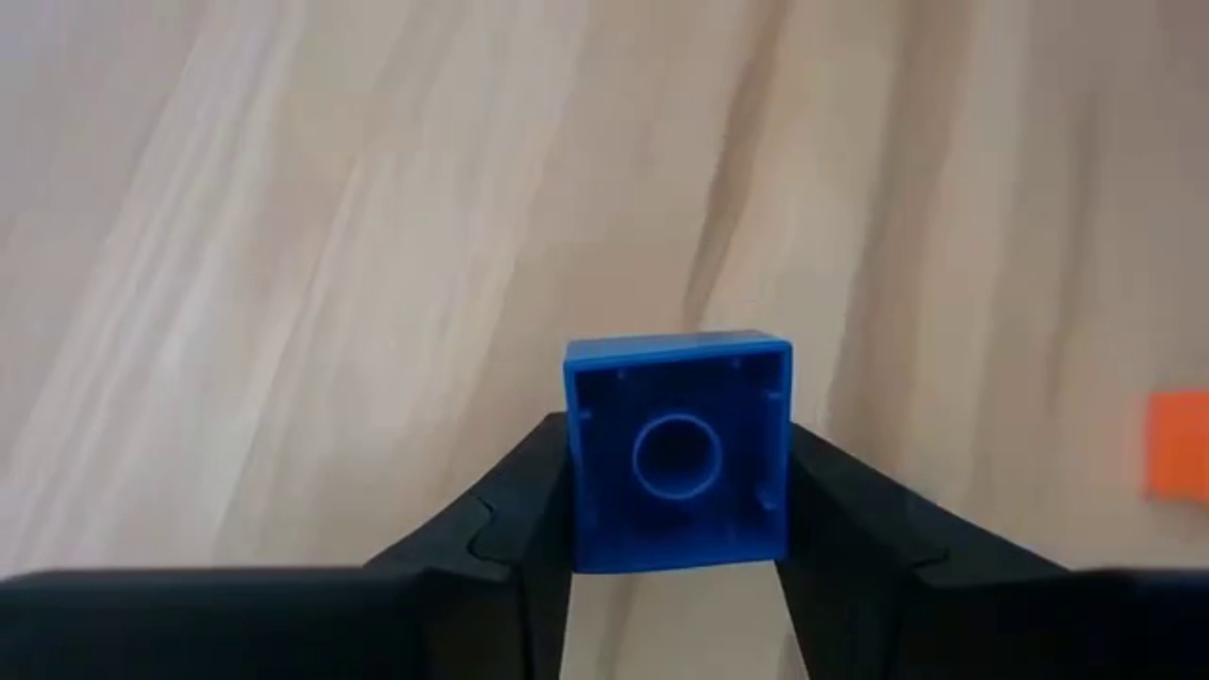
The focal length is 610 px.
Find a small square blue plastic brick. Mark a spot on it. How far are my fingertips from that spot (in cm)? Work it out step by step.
Where the fingertips would meet: pixel (666, 454), depth ≈ 11.0 cm
Small square blue plastic brick: pixel (677, 397), depth ≈ 8.9 cm
Ahead = object depth − fingertip depth = 8.9 − 11.0 = -2.1 cm
Right of the fingertips ≈ 0.0 cm
Down from the fingertips ≈ -1.2 cm
Total distance = √(ahead² + right² + down²) = √((-2.1)² + 0.0² + (-1.2)²) = 2.4 cm
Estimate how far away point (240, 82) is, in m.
0.152
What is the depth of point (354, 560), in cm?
14.2
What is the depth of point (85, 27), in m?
0.147
